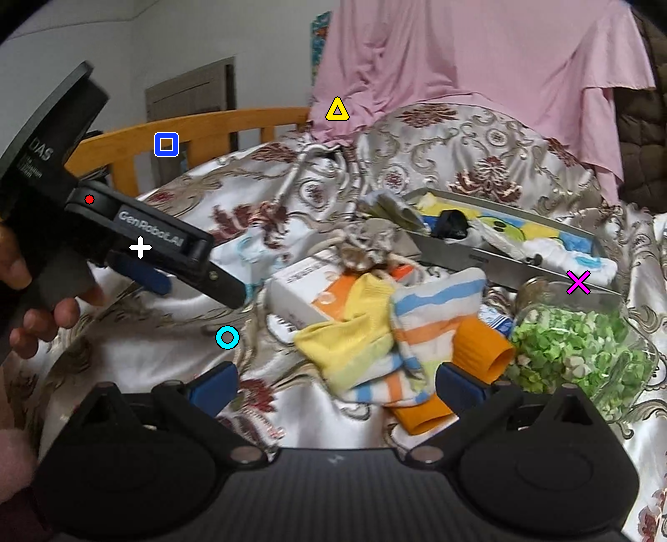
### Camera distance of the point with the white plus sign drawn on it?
12.1 cm, roughly.

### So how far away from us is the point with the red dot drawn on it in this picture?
That's 10.3 cm.

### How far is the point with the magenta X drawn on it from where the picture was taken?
Depth: 25.1 cm.

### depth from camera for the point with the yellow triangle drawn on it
Roughly 87.6 cm from the viewpoint.

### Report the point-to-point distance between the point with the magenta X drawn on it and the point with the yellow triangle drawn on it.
Around 88.8 cm, point to point.

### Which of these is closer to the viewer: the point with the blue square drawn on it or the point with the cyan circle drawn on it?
The closer one is the point with the cyan circle drawn on it.

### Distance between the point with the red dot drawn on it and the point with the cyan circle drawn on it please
They're about 13.5 cm apart.

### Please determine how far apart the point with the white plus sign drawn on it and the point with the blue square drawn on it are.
That's roughly 50.5 cm.

